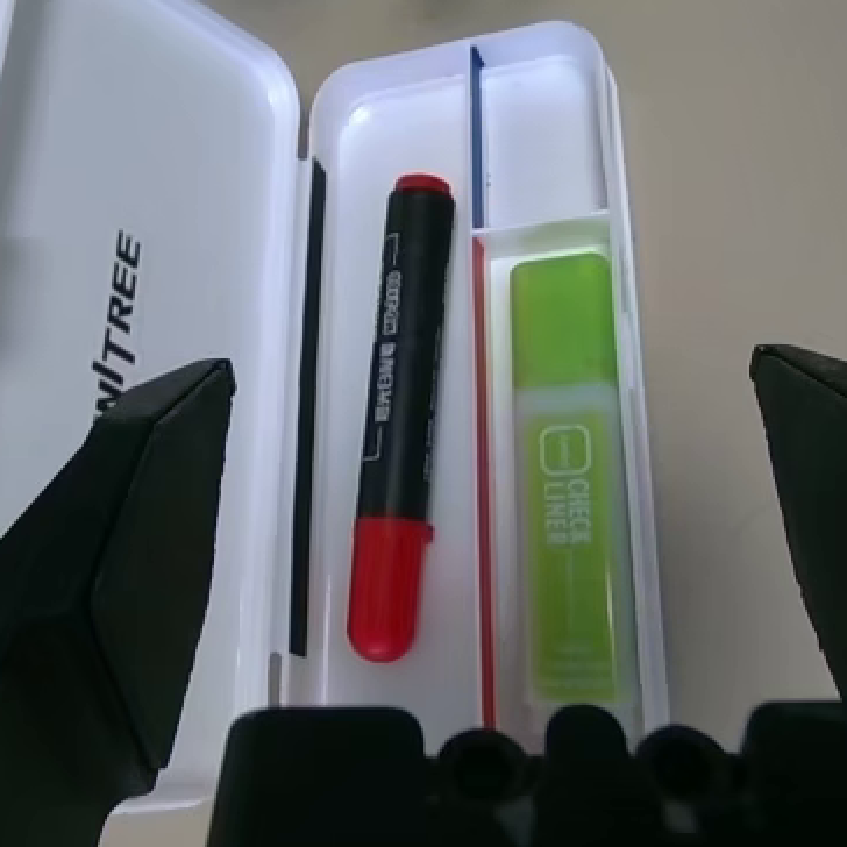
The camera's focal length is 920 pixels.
The red marker @ (392, 534) and the lid @ (133, 126) are 120 mm apart.
Measured along its longest side, the red marker @ (392, 534) is about 126 mm.
From where the picture was taken, the lid @ (133, 126) is about 228 mm away.
A grasp on the red marker @ (392, 534) requires a jaw opening of about 17 mm.
